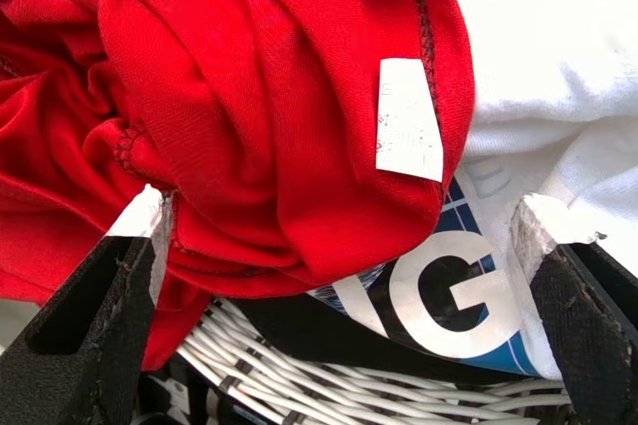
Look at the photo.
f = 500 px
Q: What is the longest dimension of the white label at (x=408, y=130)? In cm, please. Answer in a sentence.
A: The actual length of the white label at (x=408, y=130) is close to 3 centimetres.
